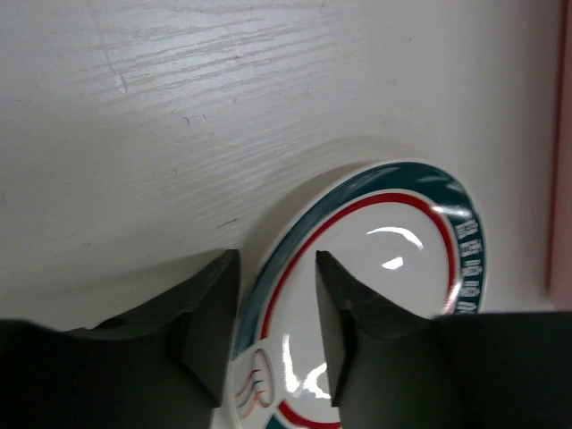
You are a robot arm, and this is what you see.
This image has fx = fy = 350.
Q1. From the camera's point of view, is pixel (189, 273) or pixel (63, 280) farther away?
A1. pixel (189, 273)

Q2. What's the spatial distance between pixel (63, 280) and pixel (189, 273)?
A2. 43mm

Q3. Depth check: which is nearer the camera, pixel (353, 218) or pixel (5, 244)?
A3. pixel (5, 244)

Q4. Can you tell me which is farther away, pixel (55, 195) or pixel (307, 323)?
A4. pixel (307, 323)

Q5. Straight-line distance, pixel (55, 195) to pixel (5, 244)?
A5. 21mm

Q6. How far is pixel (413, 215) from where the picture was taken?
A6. 186mm

